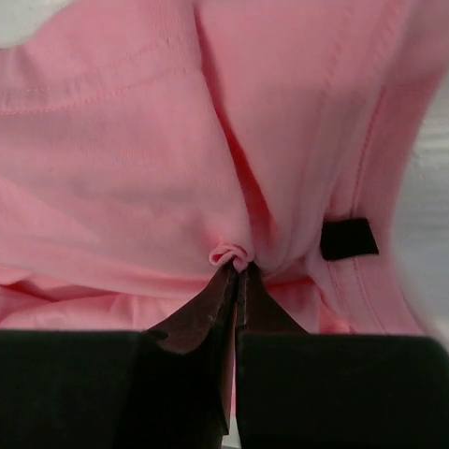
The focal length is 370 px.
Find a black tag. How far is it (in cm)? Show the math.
Position in the image: (349, 238)
Edge pixels: (320, 242), (372, 234)
Span in the image = √((372 − 320)² + (242 − 234)²) = 53 px
Actual span ≈ 1.9 cm
Depth = focal length × actual span ÷ span in the image = 370 × 1.9 ÷ 53 = 13.3 cm
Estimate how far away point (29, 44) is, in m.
0.12
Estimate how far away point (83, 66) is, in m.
0.12
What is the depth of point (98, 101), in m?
0.12
